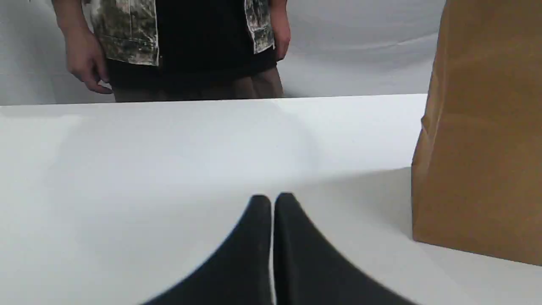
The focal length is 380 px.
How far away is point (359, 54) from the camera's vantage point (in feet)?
4.268

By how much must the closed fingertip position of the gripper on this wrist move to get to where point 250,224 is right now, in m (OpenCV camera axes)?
(-0.006, -0.006, -0.026)

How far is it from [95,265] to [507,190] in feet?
1.232

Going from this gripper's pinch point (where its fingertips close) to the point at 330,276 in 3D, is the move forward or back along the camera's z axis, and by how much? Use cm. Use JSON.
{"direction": "back", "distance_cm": 5.0}

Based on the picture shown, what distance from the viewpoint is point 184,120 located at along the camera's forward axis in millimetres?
633

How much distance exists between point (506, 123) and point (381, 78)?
108.5cm

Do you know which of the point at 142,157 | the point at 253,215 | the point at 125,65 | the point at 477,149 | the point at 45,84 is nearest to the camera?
the point at 253,215

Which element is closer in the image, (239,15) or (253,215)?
(253,215)

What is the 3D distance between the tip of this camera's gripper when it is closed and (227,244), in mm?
39

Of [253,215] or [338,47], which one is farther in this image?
[338,47]

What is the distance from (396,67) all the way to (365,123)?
82.1 centimetres

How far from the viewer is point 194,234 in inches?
15.46

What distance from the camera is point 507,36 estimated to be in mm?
292

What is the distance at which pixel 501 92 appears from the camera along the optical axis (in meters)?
0.308

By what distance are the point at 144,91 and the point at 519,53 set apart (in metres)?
0.696

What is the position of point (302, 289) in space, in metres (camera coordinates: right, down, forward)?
(0.006, 0.027, 0.066)

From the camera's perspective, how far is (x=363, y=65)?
1327mm

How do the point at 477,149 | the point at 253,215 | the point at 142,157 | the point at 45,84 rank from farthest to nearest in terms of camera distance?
1. the point at 45,84
2. the point at 142,157
3. the point at 477,149
4. the point at 253,215

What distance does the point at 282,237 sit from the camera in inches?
3.61

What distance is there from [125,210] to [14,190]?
0.501 ft

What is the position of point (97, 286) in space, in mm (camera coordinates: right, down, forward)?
(-148, 137, 337)

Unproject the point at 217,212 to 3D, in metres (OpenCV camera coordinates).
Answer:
(-0.054, 0.091, 0.424)

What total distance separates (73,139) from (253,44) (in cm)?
41.9

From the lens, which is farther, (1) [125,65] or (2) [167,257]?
(1) [125,65]

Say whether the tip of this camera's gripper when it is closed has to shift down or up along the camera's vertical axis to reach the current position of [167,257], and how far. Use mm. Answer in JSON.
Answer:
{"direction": "down", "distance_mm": 92}

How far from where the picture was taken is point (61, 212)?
429 mm

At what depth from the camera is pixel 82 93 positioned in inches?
47.54
